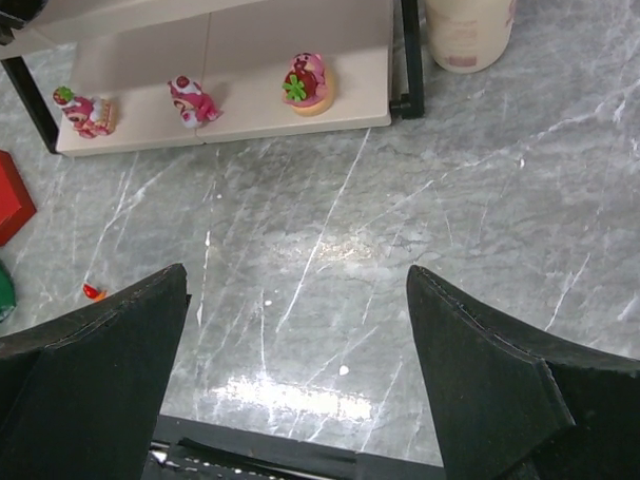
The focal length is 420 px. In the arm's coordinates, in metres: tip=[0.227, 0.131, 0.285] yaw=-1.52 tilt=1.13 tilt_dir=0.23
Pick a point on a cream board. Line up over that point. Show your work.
Cream board: at (237, 50)
Where the gripper would land: (410, 302)
Offset right in the picture ≈ -0.185 m
Offset up in the picture ≈ 0.300 m
Picture right, in the arm's axes = (cos(yaw), sin(yaw)) = (cos(-1.52), sin(-1.52)) = (0.051, -0.999)
Picture up, in the arm's axes = (-sin(yaw), cos(yaw)) = (0.999, 0.051)
Move = offset right · picture right + offset up · picture up = -0.185 · (0.051, -0.999) + 0.300 · (0.999, 0.051) = (0.290, 0.200) m
Goal = tip + move = (0.227, 0.131) + (0.290, 0.200) = (0.517, 0.331) m
Distance to move = √(0.290² + 0.200²) = 0.352 m
Lined up to begin with (within 0.02 m)? 0.352 ≥ 0.02, so no
